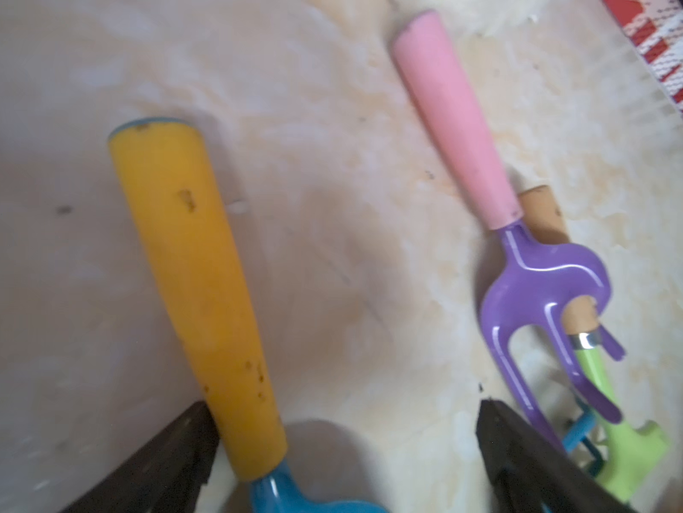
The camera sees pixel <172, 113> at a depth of 10 cm.
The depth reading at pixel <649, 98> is 29 cm.
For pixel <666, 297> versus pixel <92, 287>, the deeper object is pixel <666, 297>.
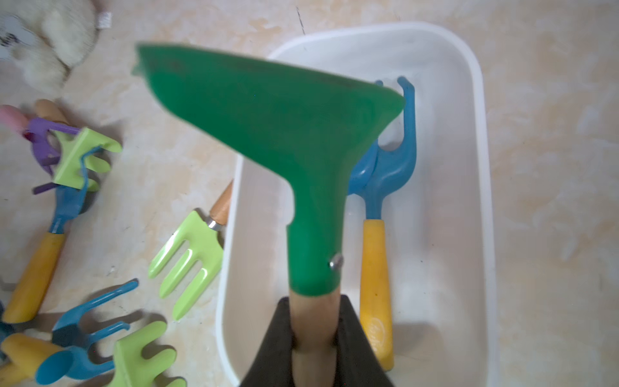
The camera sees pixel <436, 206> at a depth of 18 cm.
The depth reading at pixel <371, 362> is 6 cm.
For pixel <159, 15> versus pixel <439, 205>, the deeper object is pixel <159, 15>.
